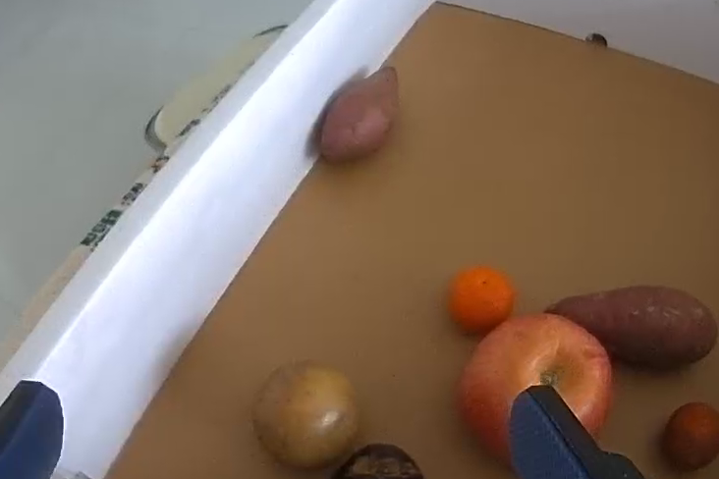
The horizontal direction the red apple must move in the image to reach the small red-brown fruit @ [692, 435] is right.
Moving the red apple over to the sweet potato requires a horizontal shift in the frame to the right.
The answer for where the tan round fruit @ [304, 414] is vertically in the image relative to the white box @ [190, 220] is down.
